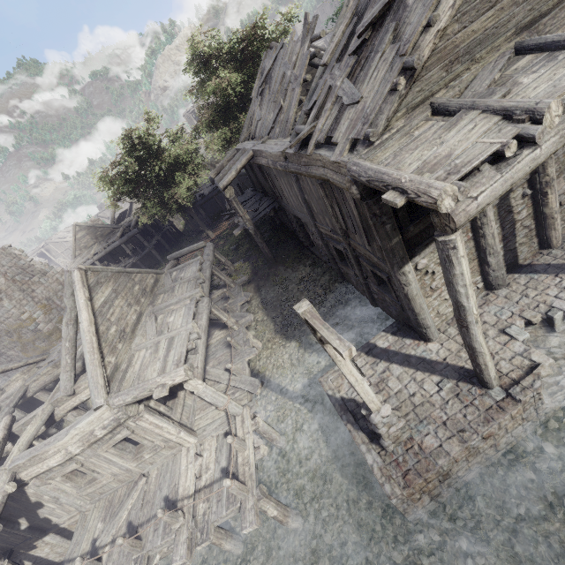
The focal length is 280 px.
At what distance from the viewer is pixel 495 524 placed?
6254 mm

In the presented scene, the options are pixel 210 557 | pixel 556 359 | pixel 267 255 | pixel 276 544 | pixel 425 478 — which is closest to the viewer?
pixel 425 478

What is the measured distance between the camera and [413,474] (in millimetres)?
6441

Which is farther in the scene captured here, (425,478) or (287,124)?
(287,124)

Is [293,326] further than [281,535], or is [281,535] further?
[293,326]

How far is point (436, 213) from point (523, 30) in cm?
528

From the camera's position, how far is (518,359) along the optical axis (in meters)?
7.00

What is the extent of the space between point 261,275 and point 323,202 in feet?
27.9

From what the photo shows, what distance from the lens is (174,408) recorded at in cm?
998

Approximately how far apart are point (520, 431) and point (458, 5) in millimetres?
9299

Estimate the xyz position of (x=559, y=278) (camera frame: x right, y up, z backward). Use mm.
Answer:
(7780, 112, -7941)

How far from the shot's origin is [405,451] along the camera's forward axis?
6855 millimetres

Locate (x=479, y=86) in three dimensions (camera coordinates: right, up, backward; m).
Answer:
(4.06, 4.02, -5.81)

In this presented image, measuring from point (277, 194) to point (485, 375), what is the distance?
11745 millimetres

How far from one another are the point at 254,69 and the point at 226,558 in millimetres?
26500

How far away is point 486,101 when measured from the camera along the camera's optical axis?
5238 mm

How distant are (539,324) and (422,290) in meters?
3.08

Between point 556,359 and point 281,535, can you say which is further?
point 281,535

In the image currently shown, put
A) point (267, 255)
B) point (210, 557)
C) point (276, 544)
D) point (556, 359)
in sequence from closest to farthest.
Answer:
point (556, 359)
point (276, 544)
point (210, 557)
point (267, 255)

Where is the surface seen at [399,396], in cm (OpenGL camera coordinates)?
(327, -320, -790)

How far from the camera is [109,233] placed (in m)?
33.6

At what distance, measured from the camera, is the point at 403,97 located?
19.3 feet

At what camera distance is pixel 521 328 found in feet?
24.6
